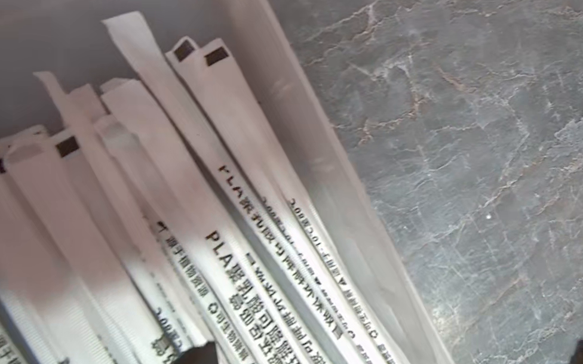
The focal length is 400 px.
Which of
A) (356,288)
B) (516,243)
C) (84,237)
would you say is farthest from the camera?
(516,243)

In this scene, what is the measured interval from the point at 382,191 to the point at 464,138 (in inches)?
2.31

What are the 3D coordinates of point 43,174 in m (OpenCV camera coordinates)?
(-0.087, -0.004, 0.173)

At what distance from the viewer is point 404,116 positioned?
8.26 inches

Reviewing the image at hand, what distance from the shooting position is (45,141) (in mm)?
176

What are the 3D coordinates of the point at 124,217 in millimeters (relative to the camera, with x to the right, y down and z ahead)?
(-61, 11, 178)

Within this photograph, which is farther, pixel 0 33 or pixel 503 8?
pixel 503 8

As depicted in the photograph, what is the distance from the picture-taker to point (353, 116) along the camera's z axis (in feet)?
0.672

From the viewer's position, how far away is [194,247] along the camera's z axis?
0.184m

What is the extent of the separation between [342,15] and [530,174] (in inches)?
5.75

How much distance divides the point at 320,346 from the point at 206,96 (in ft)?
0.393

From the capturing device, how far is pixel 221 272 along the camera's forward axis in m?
0.187

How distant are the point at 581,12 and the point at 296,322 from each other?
25.7cm

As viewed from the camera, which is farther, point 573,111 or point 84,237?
point 573,111

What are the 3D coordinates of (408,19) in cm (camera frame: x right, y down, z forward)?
(6.4, -8.5, 20.9)

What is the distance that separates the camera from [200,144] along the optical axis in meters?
0.185

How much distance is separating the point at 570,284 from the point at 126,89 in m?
0.265

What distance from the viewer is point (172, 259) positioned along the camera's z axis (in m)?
0.184

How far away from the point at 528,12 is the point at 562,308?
17.8 cm

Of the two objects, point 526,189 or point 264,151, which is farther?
point 526,189

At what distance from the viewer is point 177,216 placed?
0.600 ft

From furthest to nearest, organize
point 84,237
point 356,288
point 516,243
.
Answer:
point 516,243 > point 356,288 > point 84,237

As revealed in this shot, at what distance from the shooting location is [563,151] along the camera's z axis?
228mm
